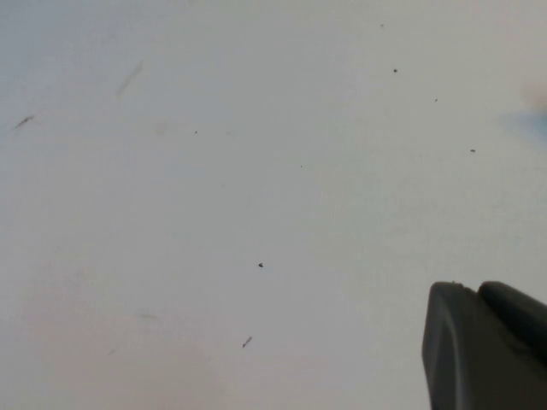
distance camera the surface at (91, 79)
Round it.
45 cm
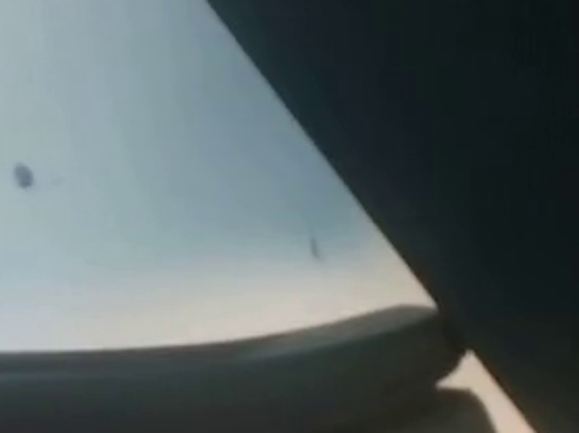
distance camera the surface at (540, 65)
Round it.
15 cm
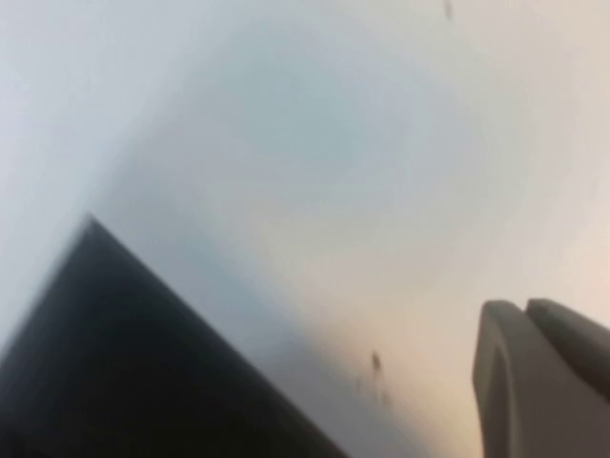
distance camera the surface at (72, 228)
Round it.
20 cm
